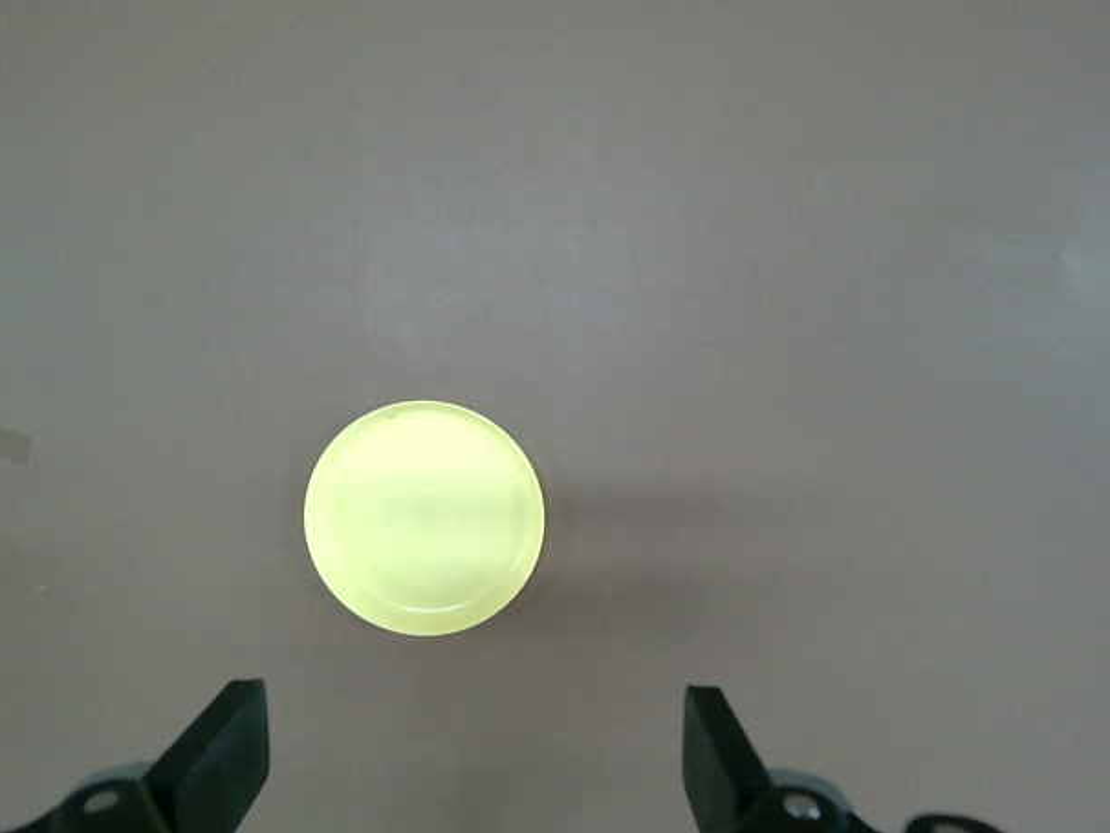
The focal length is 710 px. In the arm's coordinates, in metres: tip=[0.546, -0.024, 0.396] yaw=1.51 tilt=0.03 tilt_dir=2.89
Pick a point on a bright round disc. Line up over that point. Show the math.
Bright round disc: at (424, 504)
Spot straight below the gripper: (507, 475)
Error right in the image ~ -0.067 m
Error up in the image ~ -0.022 m
Image right, in the arm's axes = (cos(yaw), sin(yaw)) = (cos(1.51), sin(1.51)) = (0.061, 0.998)
Image up, in the arm's axes = (-sin(yaw), cos(yaw)) = (-0.998, 0.061)
Move = error right * image right + error up * image up = -0.067 * (0.061, 0.998) + (-0.022) * (-0.998, 0.061) = (0.018, -0.068) m
New position = tip + move = (0.546, -0.024) + (0.018, -0.068) = (0.564, -0.092) m
Distance to move = sqrt(0.018**2 + (-0.068)**2) = 0.070 m
Lined up before moving (within 0.02 m)? 0.070 >= 0.02, so no
